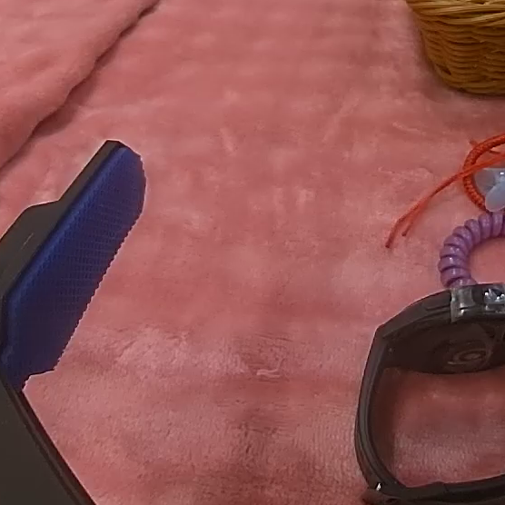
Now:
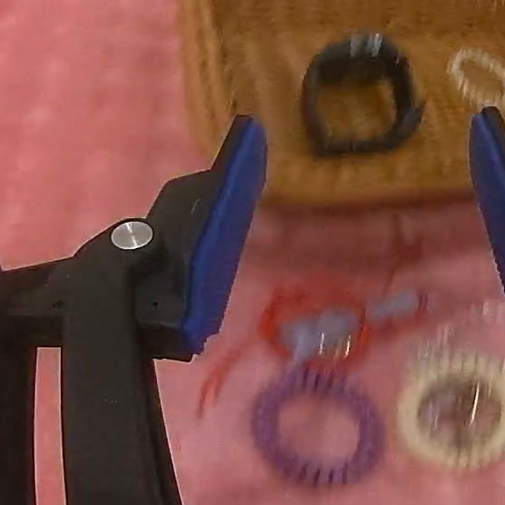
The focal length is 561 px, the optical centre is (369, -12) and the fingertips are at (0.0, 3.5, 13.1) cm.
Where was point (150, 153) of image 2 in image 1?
[367, 63]
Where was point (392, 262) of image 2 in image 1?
out of view
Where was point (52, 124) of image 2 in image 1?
[275, 48]
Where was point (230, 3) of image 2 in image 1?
out of view
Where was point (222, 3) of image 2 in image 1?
out of view
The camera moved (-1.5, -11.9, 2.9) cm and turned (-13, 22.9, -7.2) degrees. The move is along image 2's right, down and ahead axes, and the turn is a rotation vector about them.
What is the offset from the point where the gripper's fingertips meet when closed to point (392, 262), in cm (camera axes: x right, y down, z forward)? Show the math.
In image 1: out of view, so can't triangulate
Estimated depth: about 25.2 cm
Right of the camera: about 1.2 cm
Down from the camera: about 13.5 cm
From the fingertips = (right, down, depth) - fingertips = (1.2, 13.5, 25.2) - (0.0, 3.5, 13.1) = (1.2, 10.0, 12.1) cm
Between the fingers? no
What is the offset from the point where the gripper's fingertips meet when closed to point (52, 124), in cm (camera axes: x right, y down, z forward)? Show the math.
In image 1: (275, 48)
Lens distortion: too large to triangulate
Estimated depth: about 24.5 cm
Right of the camera: about -16.1 cm
Down from the camera: about 6.9 cm
From the fingertips = (right, down, depth) - fingertips = (-16.1, 6.9, 24.5) - (0.0, 3.5, 13.1) = (-16.1, 3.4, 11.4) cm
Between the fingers? no
